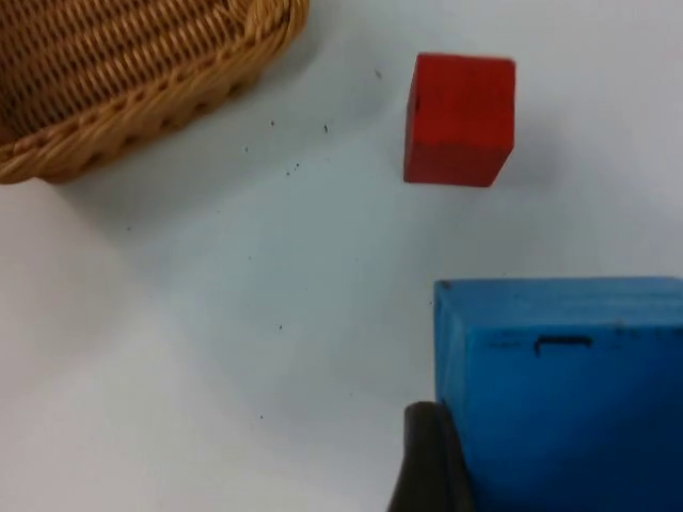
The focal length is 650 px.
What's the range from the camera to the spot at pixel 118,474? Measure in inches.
Estimated at 12.7 in.

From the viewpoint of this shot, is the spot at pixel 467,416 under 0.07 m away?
Nope

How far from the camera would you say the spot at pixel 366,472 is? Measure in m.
0.325 m or so.

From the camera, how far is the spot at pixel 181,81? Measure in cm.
Its depth is about 30.3 cm.

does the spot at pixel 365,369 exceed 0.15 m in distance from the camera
Yep

